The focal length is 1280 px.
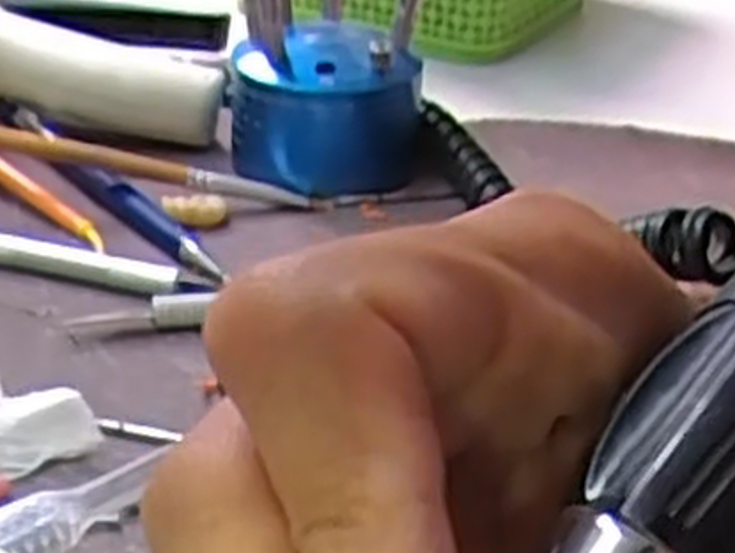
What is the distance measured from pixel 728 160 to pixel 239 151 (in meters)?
0.157

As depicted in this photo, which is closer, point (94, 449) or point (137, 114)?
point (94, 449)

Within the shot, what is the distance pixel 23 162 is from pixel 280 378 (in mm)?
267

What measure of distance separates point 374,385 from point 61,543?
0.124 metres

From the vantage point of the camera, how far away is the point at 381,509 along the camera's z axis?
0.393ft

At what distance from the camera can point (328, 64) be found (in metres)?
0.376

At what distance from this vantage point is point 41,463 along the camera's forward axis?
26.7 cm

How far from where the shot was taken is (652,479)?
131 mm

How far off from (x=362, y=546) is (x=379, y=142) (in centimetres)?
27.4

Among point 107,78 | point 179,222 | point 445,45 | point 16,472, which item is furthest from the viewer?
point 445,45

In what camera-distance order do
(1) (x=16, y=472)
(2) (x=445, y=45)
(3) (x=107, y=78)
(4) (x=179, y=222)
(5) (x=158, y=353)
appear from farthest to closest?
(2) (x=445, y=45), (3) (x=107, y=78), (4) (x=179, y=222), (5) (x=158, y=353), (1) (x=16, y=472)

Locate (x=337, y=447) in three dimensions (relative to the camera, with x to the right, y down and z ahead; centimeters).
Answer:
(-0.3, 1.6, 12.2)

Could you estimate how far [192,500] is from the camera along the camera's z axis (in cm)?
13.1

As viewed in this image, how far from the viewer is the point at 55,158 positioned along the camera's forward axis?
0.372m

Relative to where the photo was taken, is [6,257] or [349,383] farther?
[6,257]

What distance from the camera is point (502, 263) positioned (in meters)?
0.139

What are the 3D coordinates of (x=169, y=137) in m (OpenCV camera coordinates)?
(-0.064, -0.045, 0.410)

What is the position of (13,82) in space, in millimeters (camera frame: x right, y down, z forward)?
(-116, -63, 408)

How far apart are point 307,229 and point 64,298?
0.085 meters

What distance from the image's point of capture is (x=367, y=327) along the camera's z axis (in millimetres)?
124

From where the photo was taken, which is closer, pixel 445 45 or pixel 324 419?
pixel 324 419

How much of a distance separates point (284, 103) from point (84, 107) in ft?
0.241

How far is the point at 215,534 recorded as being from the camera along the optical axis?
5.10 inches
